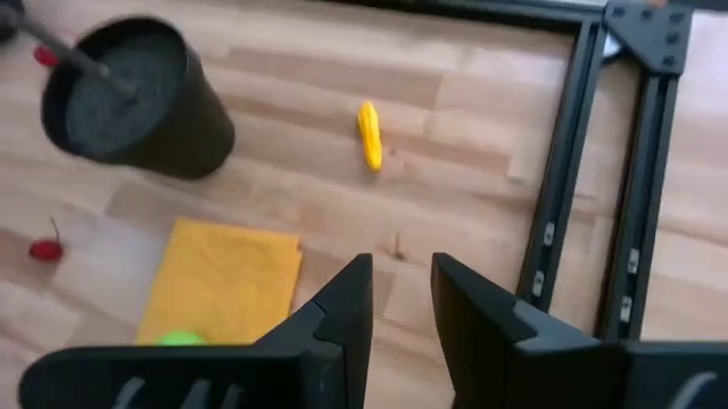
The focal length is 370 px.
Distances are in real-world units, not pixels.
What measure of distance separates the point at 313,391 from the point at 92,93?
0.34 meters

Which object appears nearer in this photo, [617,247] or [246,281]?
[617,247]

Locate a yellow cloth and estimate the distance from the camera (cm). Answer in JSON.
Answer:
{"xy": [222, 282], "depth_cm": 30.4}

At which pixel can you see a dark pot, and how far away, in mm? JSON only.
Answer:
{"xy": [130, 97], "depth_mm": 276}

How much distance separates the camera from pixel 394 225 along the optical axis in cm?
30.5

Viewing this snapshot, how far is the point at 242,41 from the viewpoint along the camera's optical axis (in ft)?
1.27

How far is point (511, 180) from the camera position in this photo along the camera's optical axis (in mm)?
300

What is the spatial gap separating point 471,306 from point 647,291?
0.830ft

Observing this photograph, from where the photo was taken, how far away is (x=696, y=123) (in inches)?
11.10

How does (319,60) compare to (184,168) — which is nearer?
(184,168)

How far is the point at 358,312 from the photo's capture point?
72mm

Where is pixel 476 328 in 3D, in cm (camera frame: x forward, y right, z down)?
(7.1, 2.0, 2.4)

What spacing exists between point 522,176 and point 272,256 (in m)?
0.21

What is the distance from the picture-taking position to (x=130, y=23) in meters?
0.29

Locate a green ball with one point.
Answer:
[180, 339]

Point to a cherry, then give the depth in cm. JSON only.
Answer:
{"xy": [47, 249], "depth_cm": 33.8}

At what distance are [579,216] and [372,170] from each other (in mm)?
167

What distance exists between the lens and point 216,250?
310 millimetres

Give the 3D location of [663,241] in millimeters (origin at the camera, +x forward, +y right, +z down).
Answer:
(262, 209, 26)

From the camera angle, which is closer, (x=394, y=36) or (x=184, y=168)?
(x=184, y=168)

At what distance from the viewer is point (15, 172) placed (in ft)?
1.27
